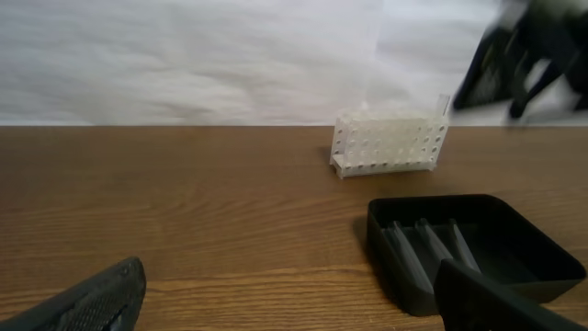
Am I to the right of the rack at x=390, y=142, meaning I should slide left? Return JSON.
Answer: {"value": false}
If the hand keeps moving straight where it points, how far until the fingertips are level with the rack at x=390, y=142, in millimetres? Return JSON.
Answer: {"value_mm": 373}
